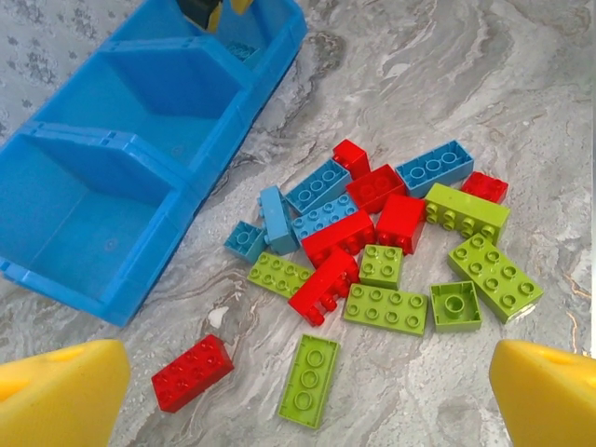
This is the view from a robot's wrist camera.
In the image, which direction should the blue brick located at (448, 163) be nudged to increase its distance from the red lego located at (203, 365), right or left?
right
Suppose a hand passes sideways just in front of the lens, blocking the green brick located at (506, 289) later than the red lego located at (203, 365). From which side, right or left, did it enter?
left
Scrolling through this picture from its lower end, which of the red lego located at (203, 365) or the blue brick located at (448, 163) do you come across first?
the red lego
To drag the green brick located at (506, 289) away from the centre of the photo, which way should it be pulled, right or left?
right
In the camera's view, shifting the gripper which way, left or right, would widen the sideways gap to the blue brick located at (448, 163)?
left
